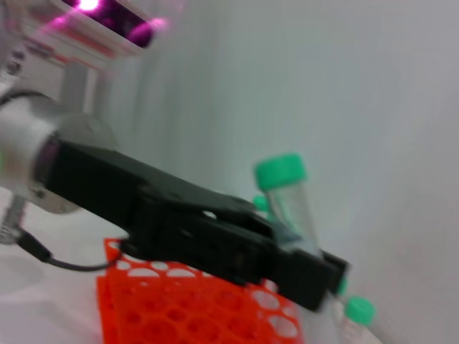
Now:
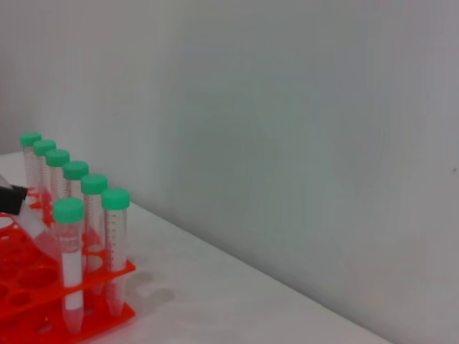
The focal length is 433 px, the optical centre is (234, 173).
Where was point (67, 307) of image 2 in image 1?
out of view
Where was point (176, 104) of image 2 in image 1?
[395, 199]
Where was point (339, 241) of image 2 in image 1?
out of view
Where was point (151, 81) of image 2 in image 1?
[373, 168]
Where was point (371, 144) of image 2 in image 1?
out of view
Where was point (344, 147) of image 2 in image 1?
out of view
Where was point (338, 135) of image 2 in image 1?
out of view
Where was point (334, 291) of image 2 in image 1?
out of view
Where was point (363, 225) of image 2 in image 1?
out of view
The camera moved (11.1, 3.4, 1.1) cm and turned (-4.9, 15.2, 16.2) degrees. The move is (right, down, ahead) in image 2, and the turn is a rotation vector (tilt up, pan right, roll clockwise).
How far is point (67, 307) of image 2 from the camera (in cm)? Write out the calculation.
Same point in image 1: out of view, so can't triangulate
Depth ≈ 34.3 cm
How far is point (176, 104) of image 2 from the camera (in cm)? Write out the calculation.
Same point in image 1: (395, 199)
Lens distortion: small
With the camera's turn undone = (395, 199) rotated by (4.9, -15.2, -16.2) degrees = (271, 134)
Parallax in x = 271 - 176 = 95 px
Pixels from centre = 271 - 234 = 37 px
Depth = (focal length * move right - pixels from centre * move ahead) / parallax = (433 * 11.1 - 37 * 1.1) / 95 = (4806.3 - 40.7) / 95 = 4765.6 / 95 = 50.2 cm
